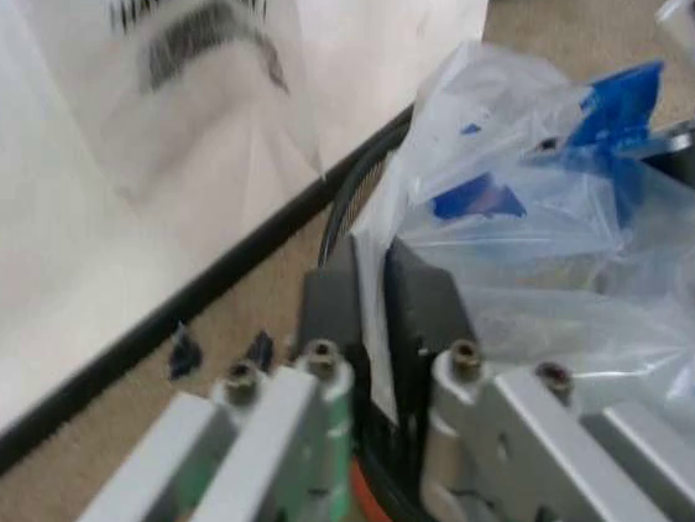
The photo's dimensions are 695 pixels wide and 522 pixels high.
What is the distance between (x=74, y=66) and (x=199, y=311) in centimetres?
31.5

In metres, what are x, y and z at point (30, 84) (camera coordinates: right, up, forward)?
(-0.271, 0.113, 0.329)

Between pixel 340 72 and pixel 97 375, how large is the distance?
0.452m

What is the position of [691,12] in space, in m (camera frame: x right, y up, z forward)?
(0.182, 0.099, 0.216)

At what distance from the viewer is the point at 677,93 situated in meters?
0.749

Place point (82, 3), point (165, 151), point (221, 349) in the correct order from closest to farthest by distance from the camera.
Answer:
point (82, 3), point (165, 151), point (221, 349)

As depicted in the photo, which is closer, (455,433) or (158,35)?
(455,433)

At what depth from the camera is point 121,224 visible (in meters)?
0.446

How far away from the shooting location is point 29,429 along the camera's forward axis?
0.489 m

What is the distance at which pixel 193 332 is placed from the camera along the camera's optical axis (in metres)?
0.578

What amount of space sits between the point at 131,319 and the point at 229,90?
261 millimetres

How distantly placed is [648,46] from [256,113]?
81.2cm

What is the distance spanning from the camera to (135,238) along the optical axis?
0.466m

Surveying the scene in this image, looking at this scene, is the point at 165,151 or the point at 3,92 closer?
the point at 3,92

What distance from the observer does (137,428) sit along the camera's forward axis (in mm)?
516

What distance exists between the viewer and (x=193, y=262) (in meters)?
0.545

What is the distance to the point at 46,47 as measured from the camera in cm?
30.8

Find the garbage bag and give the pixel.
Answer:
(536, 208)
